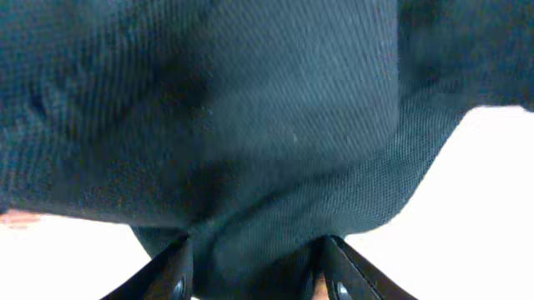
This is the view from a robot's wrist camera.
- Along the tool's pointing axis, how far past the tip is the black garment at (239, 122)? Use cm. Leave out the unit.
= 0.6
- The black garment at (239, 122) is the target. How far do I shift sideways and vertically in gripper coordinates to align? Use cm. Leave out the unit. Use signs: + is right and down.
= -0.7, -4.5
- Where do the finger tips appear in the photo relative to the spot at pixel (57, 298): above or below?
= above
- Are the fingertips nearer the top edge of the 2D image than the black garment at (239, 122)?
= no
